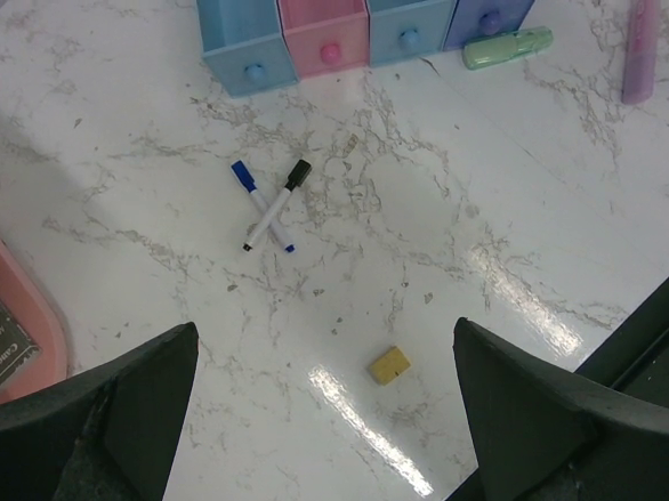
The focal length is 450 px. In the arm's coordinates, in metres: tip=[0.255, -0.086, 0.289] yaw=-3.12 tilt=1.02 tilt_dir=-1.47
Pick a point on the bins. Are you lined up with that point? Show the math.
Bins: pixel (328, 51)
Spot straight below the gripper: (366, 335)
Offset right in the image ≈ -0.028 m
Offset up in the image ≈ 0.260 m
Image right, in the arm's axes = (cos(yaw), sin(yaw)) = (cos(-3.12), sin(-3.12)) = (-1.000, -0.022)
Image up, in the arm's axes = (-sin(yaw), cos(yaw)) = (0.022, -1.000)
Move = offset right × image right + offset up × image up = -0.028 × (-1.000, -0.022) + 0.260 × (0.022, -1.000) = (0.034, -0.259) m
Goal = tip + move = (0.255, -0.086) + (0.034, -0.259) = (0.289, -0.345) m
Distance to move = √(0.034² + (-0.259)²) = 0.261 m
Lined up (within 0.02 m)? 0.261 ≥ 0.02, so no
